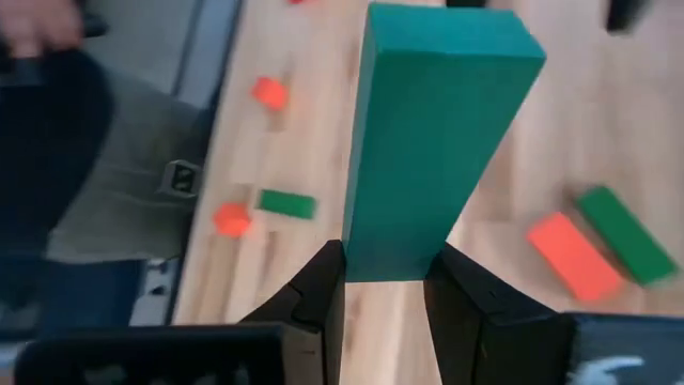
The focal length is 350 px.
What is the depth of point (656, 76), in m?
0.27
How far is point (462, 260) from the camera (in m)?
0.09
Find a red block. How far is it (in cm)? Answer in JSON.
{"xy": [231, 220], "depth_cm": 42.5}
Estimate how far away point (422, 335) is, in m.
0.31
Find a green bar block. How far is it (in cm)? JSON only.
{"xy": [293, 204], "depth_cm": 40.1}
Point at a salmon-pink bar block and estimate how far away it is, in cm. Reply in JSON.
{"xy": [592, 279], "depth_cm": 23.7}
